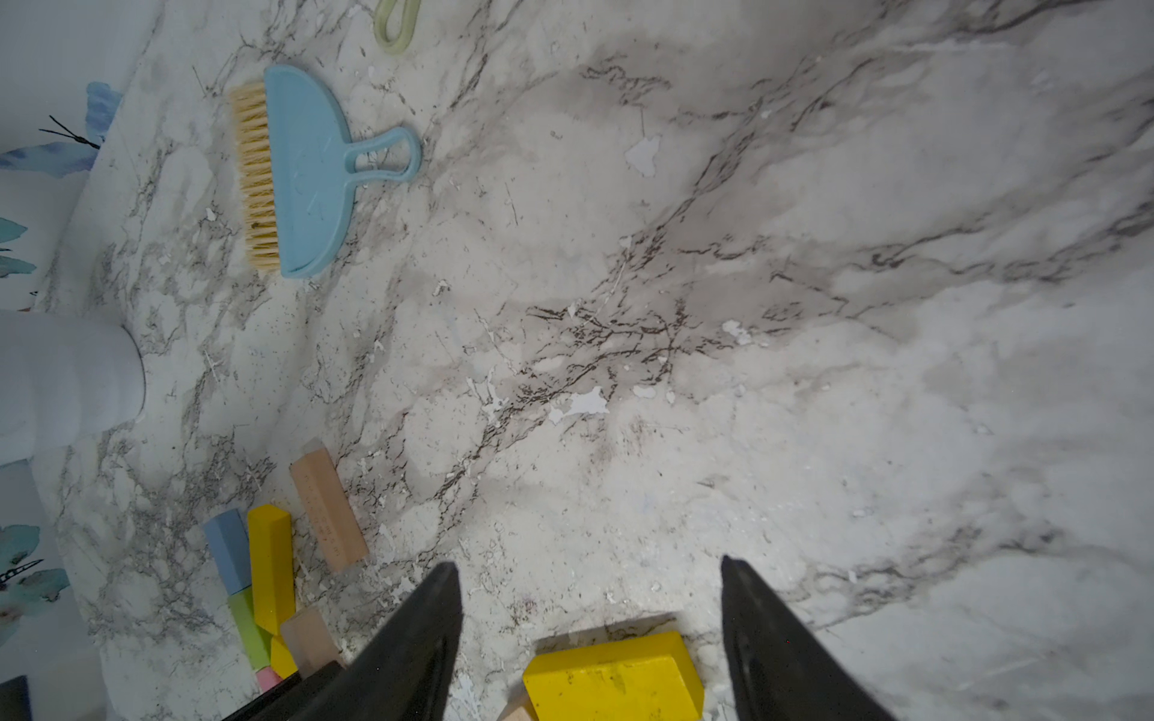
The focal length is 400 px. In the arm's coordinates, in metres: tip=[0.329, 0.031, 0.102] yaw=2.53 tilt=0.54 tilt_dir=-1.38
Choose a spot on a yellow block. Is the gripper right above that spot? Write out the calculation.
Yellow block: at (615, 677)
Where the gripper would land: (668, 456)
Gap right in the picture ~ -0.021 m
Gap up in the picture ~ -0.101 m
Picture right, in the arm's axes = (cos(yaw), sin(yaw)) = (cos(2.53), sin(2.53)) = (-0.819, 0.574)
Picture up, in the arm's axes = (-sin(yaw), cos(yaw)) = (-0.574, -0.819)
Move = gap right * picture right + gap up * picture up = -0.021 * (-0.819, 0.574) + (-0.101) * (-0.574, -0.819) = (0.075, 0.071) m
Goal = tip + move = (0.329, 0.031) + (0.075, 0.071) = (0.404, 0.102) m
Length of the move = sqrt(0.075**2 + 0.071**2) = 0.103 m
Lined up (within 0.02 m)? 0.103 >= 0.02, so no
